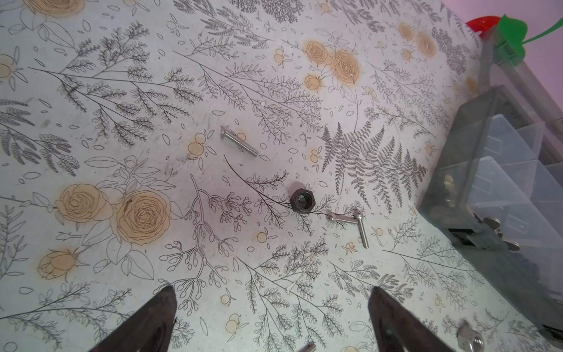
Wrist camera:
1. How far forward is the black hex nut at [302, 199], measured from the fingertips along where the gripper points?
0.105 metres
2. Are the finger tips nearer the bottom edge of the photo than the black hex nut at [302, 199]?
yes
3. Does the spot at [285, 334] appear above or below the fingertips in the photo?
below
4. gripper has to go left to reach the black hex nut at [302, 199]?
no
